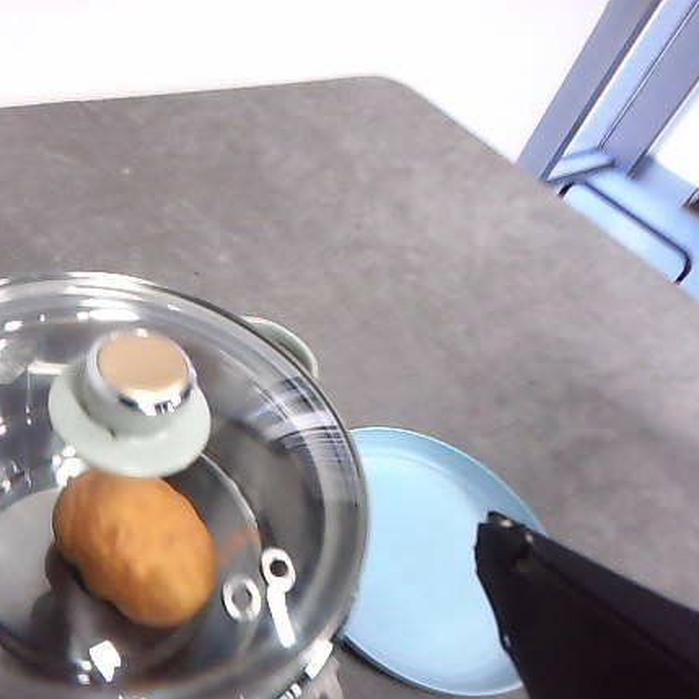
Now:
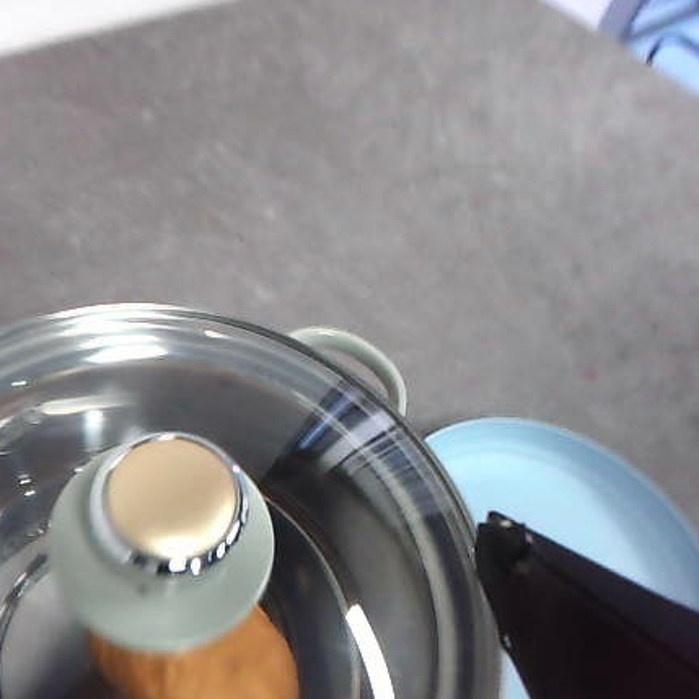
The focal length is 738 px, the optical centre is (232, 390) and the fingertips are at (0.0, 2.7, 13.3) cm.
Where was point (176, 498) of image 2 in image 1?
[145, 372]
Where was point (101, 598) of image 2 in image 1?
[87, 438]
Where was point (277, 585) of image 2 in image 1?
[204, 508]
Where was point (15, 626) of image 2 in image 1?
out of view
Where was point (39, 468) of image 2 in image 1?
[13, 410]
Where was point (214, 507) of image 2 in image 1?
[170, 379]
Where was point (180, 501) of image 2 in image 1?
[148, 373]
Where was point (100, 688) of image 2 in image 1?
[57, 573]
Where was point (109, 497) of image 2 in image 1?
[101, 364]
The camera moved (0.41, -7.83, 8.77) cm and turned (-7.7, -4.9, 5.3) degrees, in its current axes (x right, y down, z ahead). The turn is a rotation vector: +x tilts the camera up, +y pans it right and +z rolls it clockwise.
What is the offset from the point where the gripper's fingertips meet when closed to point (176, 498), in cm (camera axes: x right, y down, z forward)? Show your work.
Match in image 1: (145, 372)
Lens distortion: small
With the camera's turn undone = (145, 372) rotated by (7.7, 4.9, -5.3) degrees = (202, 278)
Disparity in y = 278 − 498 = -220 px
Pixels from centre = 278 − 390 = -112 px
Depth = (focal length × move down − pixels from centre × move ahead) / disparity = (738 × (-7.83) − (-112) × 8.77) / (-220) = (-5778.54 − (-982.24)) / (-220) = -4796.3 / (-220) = 21.8 cm
Right of the camera = (x − centre x) × depth / focal length = (176 − 232) × 21.8 / 738 = -1.7 cm
Down from the camera = (y − centre y) × depth / focal length = (498 − 390) × 21.8 / 738 = 3.2 cm
From the fingertips = (right, down, depth) − fingertips = (-1.7, 3.2, 21.8) − (0.0, 2.7, 13.3) = (-1.7, 0.5, 8.5) cm
Is that point where the fingertips would close? no
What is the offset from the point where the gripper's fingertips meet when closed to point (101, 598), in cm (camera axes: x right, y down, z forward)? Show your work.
Match in image 1: (87, 438)
Lens distortion: small
With the camera's turn undone = (87, 438) rotated by (7.7, 4.9, -5.3) degrees = (152, 349)
Disparity in y = 349 − 598 = -249 px
Pixels from centre = 349 − 390 = -41 px
Depth = (focal length × move down − pixels from centre × move ahead) / disparity = (738 × (-7.83) − (-41) × 8.77) / (-249) = (-5778.54 − (-359.57)) / (-249) = -5418.97 / (-249) = 21.8 cm
Right of the camera = (x − centre x) × depth / focal length = (101 − 232) × 21.8 / 738 = -3.9 cm
Down from the camera = (y − centre y) × depth / focal length = (598 − 390) × 21.8 / 738 = 6.1 cm
From the fingertips = (right, down, depth) − fingertips = (-3.9, 6.1, 21.8) − (0.0, 2.7, 13.3) = (-3.9, 3.4, 8.5) cm
Is that point where the fingertips would close? no
